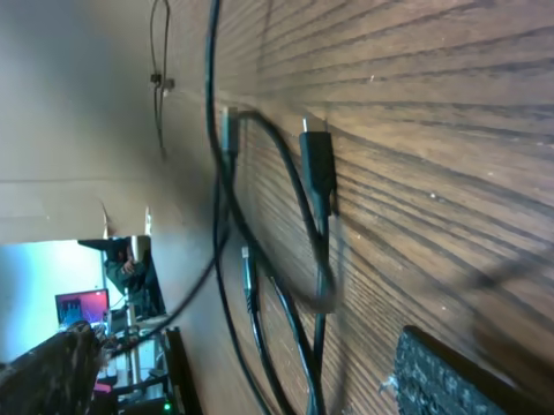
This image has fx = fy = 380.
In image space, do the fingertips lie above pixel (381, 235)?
No.
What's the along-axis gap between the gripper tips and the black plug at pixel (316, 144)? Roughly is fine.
3 in.
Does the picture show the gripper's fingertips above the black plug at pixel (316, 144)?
No.
